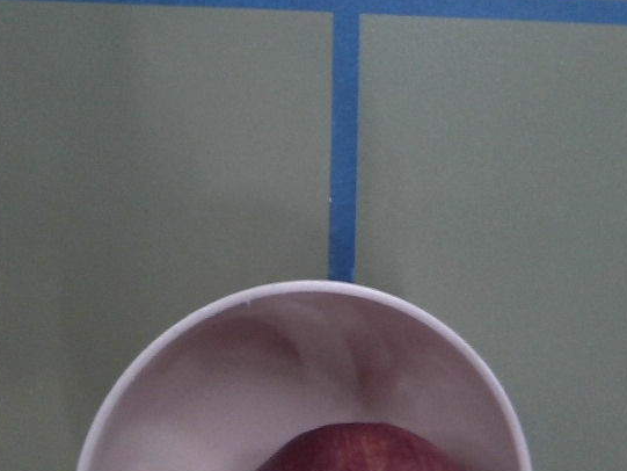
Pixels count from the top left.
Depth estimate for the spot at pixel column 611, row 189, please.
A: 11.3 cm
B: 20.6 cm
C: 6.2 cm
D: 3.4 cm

B

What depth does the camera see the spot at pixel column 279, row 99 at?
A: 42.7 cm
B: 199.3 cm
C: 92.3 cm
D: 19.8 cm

D

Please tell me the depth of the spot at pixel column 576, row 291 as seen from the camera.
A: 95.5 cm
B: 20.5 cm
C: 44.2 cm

B

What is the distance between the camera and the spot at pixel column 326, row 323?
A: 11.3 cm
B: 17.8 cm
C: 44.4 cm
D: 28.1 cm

B

